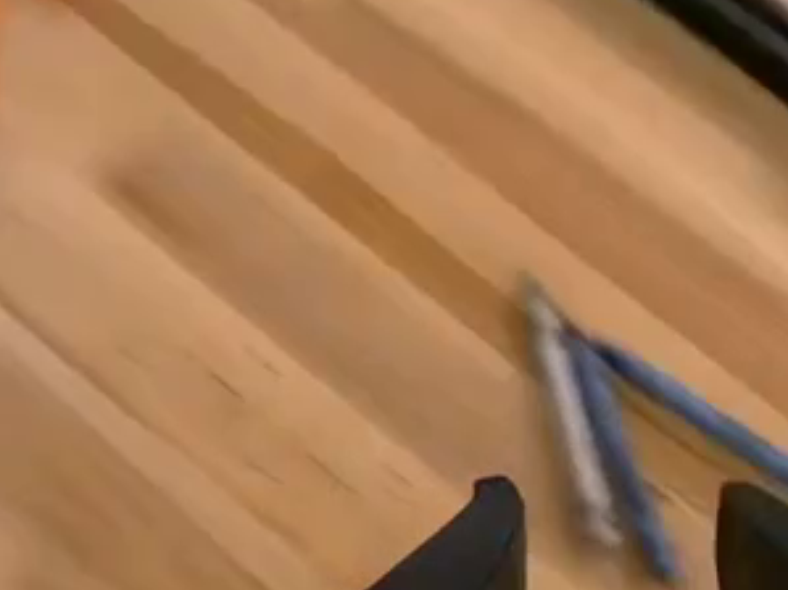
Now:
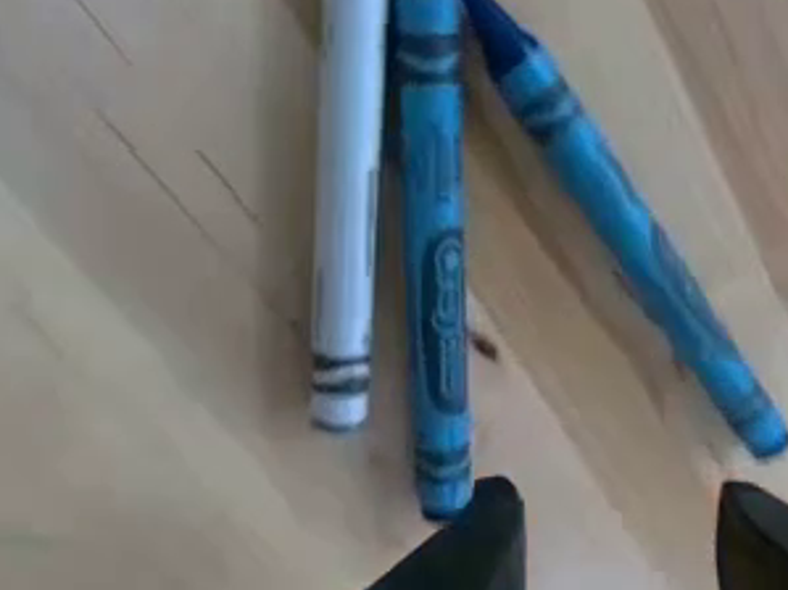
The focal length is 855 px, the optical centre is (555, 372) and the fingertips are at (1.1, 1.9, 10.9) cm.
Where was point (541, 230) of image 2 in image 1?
[661, 428]
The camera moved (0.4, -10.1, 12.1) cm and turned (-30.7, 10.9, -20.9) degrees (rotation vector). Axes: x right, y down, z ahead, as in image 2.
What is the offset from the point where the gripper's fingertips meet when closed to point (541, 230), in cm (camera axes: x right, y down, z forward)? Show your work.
Same point in image 1: (661, 428)
Lens distortion: small
Corrected for the turn = (661, 428) rotated by (30.7, -10.9, 20.9) degrees = (561, -43)
Shift in y = -43 − 230 = -273 px
Pixels from centre = -43 − 372 = -415 px
Depth = (focal length × move down − pixels from centre × move ahead) / shift = (855 × (-10.1) − (-415) × 12.1) / (-273) = (-8635.5 − (-5021.5)) / (-273) = -3614 / (-273) = 13.2 cm
Right of the camera = (x − centre x) × depth / focal length = (541 − 555) × 13.2 / 855 = -0.2 cm
Down from the camera = (y − centre y) × depth / focal length = (230 − 372) × 13.2 / 855 = -2.2 cm
Offset = (right, down, depth) − fingertips = (-0.2, -2.2, 13.2) − (1.1, 1.9, 10.9) = (-1.3, -4.1, 2.3) cm
Is that point where the fingertips would close? no
